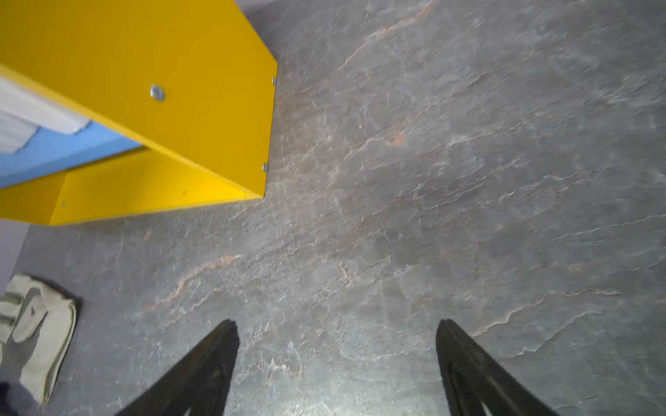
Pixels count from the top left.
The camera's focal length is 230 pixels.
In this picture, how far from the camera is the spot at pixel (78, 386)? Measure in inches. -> Close to 12.4 in.
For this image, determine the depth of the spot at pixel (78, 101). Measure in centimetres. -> 13.6 cm.
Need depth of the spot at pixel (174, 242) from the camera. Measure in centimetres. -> 32.5 cm.
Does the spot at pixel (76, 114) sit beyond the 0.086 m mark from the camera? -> yes
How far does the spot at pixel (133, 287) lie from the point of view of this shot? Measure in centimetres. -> 33.0 cm from the camera.
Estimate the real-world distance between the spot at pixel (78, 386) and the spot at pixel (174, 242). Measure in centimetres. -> Around 21.9 cm.
